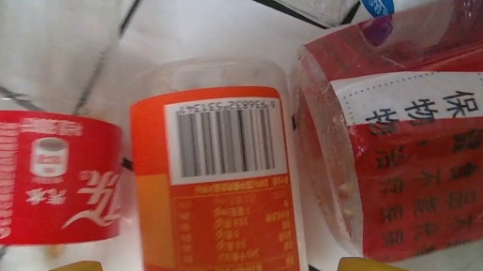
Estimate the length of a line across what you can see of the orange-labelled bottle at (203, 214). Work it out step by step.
True size: about 5.0 cm
Endpoints: (140, 221), (299, 206)
Apparent size = sqrt((299 - 140)^2 + (221 - 206)^2) = 160 px
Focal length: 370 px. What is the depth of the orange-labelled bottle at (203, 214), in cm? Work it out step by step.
Depth = focal length * true size / apparent size = 370 * 5.0 / 160 = 11.6 cm
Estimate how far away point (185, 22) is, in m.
0.184
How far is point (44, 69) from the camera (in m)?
0.198
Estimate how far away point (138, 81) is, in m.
0.185
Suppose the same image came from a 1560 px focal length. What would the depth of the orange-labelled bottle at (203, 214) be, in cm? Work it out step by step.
Depth = focal length * true size / apparent size = 1560 * 5.0 / 160 = 48.8 cm
